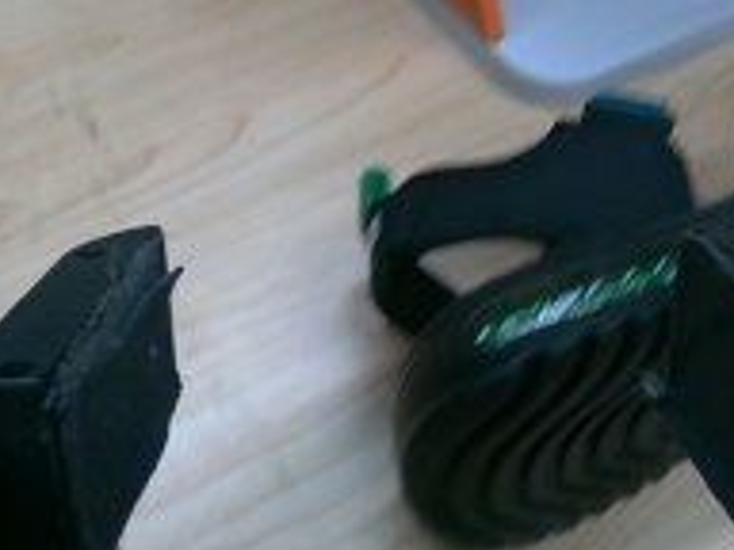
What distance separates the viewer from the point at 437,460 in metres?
0.170

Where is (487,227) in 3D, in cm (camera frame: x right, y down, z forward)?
(2.8, -1.1, 19.3)

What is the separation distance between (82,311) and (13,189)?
7.58 inches

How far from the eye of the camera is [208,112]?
0.930 ft

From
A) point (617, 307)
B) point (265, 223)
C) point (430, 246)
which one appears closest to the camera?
point (617, 307)

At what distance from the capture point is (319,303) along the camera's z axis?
9.50 inches

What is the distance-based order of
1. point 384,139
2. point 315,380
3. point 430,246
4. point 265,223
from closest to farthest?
point 430,246 → point 315,380 → point 265,223 → point 384,139

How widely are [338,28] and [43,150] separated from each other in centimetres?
11.7

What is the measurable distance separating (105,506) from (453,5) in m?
0.258

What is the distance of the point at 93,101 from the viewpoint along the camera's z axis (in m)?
0.283

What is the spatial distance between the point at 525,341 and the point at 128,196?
14.9 cm

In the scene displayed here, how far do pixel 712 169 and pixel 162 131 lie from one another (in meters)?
0.187

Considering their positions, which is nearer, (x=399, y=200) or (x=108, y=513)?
(x=108, y=513)

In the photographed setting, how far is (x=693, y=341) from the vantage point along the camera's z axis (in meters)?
0.102

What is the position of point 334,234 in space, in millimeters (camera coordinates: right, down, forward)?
(-10, -12, 256)

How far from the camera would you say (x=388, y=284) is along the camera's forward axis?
8.08 inches

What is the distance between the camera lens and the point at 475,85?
0.301 m

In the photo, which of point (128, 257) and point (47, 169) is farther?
point (47, 169)

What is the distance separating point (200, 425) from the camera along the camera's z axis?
216mm

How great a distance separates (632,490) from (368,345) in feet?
0.263

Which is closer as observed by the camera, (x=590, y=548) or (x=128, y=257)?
(x=128, y=257)

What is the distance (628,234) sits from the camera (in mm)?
171

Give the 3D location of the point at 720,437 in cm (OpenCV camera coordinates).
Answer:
(4.1, 1.9, 9.6)
